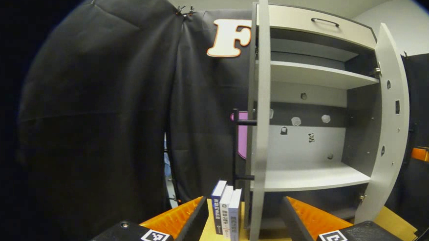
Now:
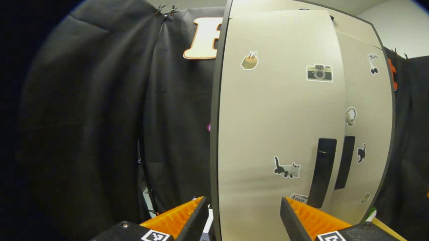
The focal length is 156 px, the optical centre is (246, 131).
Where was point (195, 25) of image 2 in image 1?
[215, 25]
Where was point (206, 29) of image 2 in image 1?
[227, 30]
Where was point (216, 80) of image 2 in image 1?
[253, 76]
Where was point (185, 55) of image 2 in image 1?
[209, 53]
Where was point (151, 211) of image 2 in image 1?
[173, 199]
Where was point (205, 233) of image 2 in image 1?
[235, 209]
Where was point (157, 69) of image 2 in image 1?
[182, 65]
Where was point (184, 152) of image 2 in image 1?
[208, 140]
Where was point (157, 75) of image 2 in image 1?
[182, 71]
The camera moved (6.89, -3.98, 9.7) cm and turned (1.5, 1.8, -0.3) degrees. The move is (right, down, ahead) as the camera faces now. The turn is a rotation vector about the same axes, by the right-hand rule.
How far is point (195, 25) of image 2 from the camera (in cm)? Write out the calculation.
In image 1: (215, 25)
Lens distortion: too large to triangulate
Estimated depth ≈ 59.0 cm
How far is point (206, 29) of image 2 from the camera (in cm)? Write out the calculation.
In image 1: (227, 30)
Lens distortion: too large to triangulate
Estimated depth ≈ 59.2 cm
